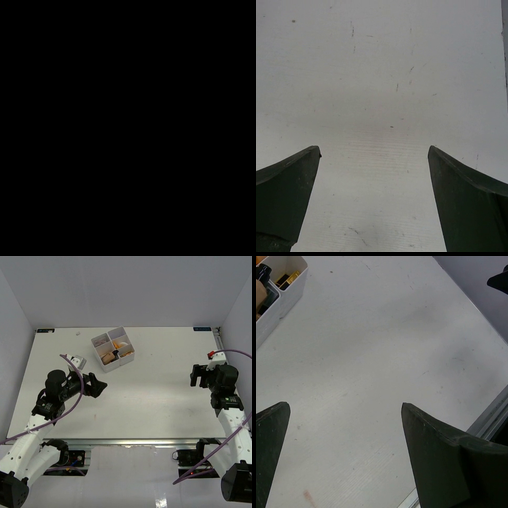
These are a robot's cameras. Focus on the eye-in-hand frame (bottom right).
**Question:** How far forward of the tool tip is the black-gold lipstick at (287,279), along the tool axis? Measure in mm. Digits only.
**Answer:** 303

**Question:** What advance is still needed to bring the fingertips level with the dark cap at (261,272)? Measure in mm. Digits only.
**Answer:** 233

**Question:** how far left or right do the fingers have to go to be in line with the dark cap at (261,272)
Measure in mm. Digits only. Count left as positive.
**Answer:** 128

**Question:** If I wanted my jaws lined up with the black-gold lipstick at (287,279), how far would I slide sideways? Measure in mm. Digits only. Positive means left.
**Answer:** 114

